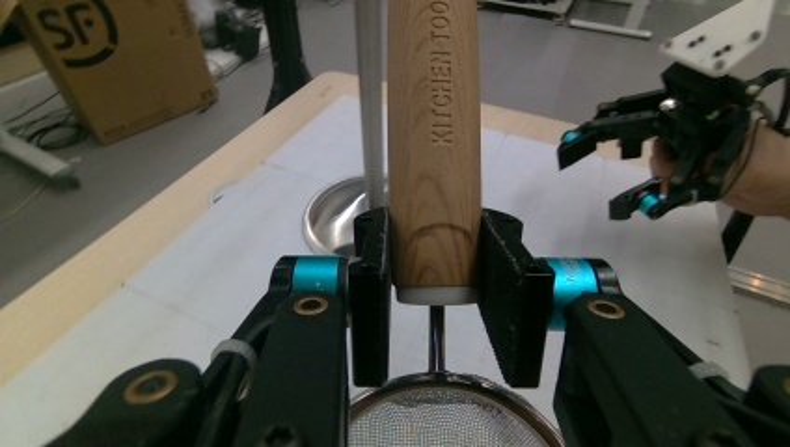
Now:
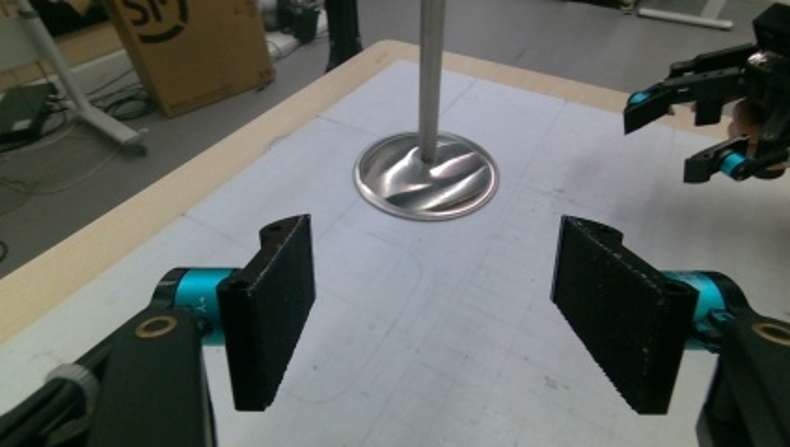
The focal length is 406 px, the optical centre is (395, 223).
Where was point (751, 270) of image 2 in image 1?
[677, 300]
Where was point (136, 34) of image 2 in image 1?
[60, 58]
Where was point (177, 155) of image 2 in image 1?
[116, 185]
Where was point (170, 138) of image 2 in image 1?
[106, 167]
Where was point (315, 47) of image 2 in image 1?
[260, 63]
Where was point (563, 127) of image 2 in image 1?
[505, 162]
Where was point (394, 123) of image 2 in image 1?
[341, 167]
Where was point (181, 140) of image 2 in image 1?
[119, 169]
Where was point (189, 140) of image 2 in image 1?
[127, 169]
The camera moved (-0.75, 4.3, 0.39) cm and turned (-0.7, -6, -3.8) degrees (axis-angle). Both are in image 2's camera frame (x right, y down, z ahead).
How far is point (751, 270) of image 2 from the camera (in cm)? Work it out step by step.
Match in image 1: (677, 300)
Lens distortion: small
Corrected for the turn = (677, 300) rotated by (0.7, 6, 3.8) degrees = (738, 323)
Shift in y = 323 − 270 = 53 px
Pixels from centre = 323 − 223 = 100 px
Depth = (focal length × move down − pixels from centre × move ahead) / shift = (406 × 4.3 − 100 × 0.39) / 53 = (1745.8 − 39) / 53 = 1706.8 / 53 = 32.2 cm
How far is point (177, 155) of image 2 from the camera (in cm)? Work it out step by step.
Match in image 1: (116, 185)
Lens distortion: small
Corrected for the turn = (116, 185) rotated by (0.7, 6, 3.8) degrees = (177, 167)
Shift in y = 167 − 155 = 12 px
Pixels from centre = 167 − 223 = -56 px
Depth = (focal length × move down − pixels from centre × move ahead) / shift = (406 × 4.3 − (-56) × 0.39) / 12 = (1745.8 − (-21.84)) / 12 = 1767.64 / 12 = 147.3 cm
